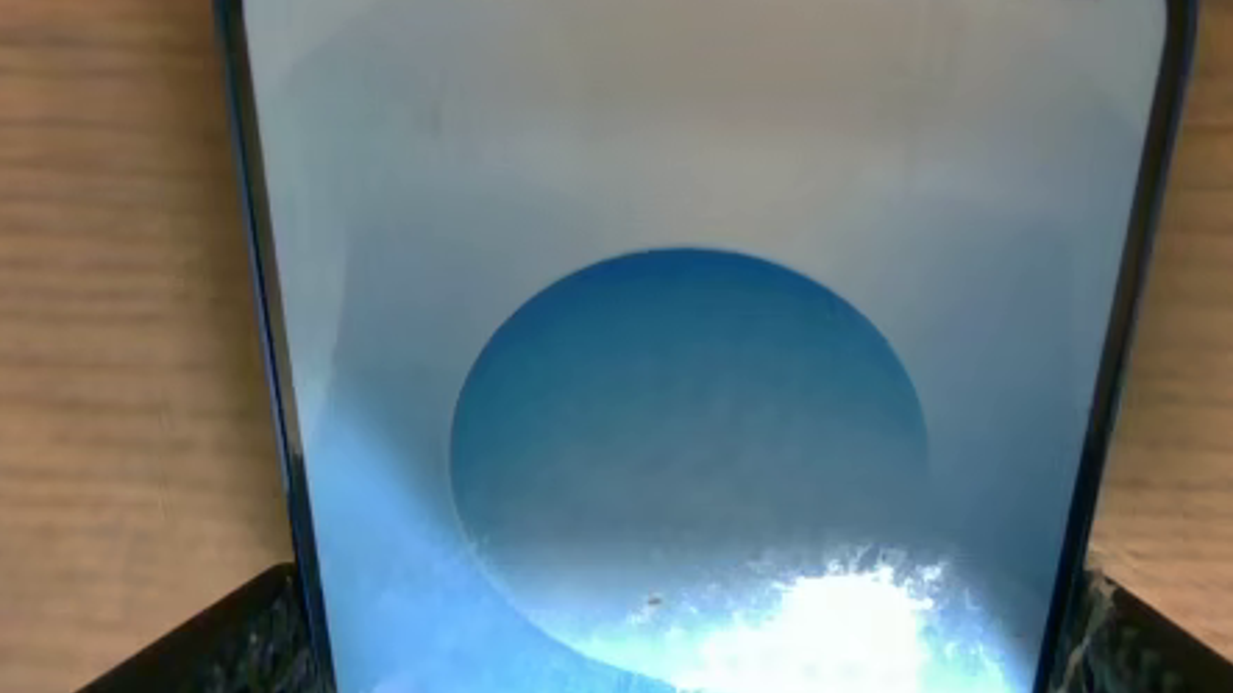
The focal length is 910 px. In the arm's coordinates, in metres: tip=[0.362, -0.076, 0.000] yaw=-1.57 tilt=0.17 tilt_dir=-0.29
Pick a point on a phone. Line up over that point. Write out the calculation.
Phone: pixel (702, 143)
Where the gripper would land: (691, 630)
Offset right in the picture ≈ 0.000 m
Offset up in the picture ≈ 0.051 m
Picture right, in the arm's axes = (cos(yaw), sin(yaw)) = (cos(-1.57), sin(-1.57)) = (0.001, -1.000)
Picture up, in the arm's axes = (-sin(yaw), cos(yaw)) = (1.000, 0.001)
Move = offset right * picture right + offset up * picture up = 0.000 * (0.001, -1.000) + 0.051 * (1.000, 0.001) = (0.051, 0.000) m
Goal = tip + move = (0.362, -0.076) + (0.051, 0.000) = (0.413, -0.076) m
Distance to move = sqrt(0.051^2 + 0.000^2) = 0.051 m
Lined up to begin with (within 0.02 m)? 0.051 >= 0.02, so no
